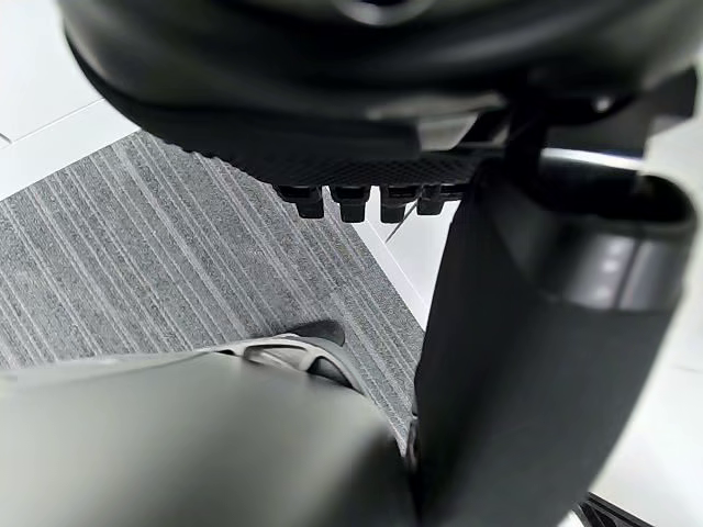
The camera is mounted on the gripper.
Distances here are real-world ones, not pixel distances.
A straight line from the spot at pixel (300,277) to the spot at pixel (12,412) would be 51.7 cm long.
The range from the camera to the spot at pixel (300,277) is 60.3 cm.
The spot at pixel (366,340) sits 60.8 cm from the camera.
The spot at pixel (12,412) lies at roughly 8.9 cm from the camera.
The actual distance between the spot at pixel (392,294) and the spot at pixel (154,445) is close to 55.8 cm.
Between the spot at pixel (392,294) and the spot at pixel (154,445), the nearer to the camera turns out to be the spot at pixel (154,445).
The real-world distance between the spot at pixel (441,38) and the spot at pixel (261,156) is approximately 4.0 cm.
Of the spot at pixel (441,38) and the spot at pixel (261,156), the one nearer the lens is the spot at pixel (441,38).
